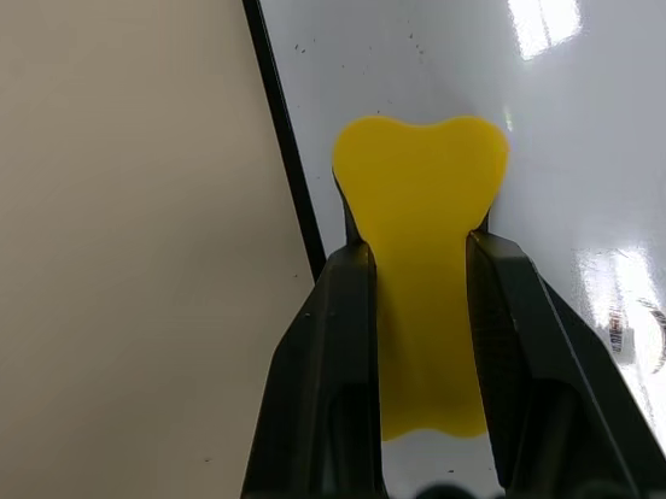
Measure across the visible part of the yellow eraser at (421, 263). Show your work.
Physical size ≈ 5.9 cm
Endpoints: (421, 125), (421, 428)
Size in the image = 428 - 125 = 303 px
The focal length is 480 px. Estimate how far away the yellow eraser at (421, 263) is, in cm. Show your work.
Depth = focal length * physical size / size in the image = 480 * 5.9 / 303 = 9.3 cm
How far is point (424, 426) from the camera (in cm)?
9.2
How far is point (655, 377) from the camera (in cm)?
11.0
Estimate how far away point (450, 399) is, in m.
0.092
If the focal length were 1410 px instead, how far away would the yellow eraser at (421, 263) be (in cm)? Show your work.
Depth = focal length * physical size / size in the image = 1410 * 5.9 / 303 = 27.5 cm
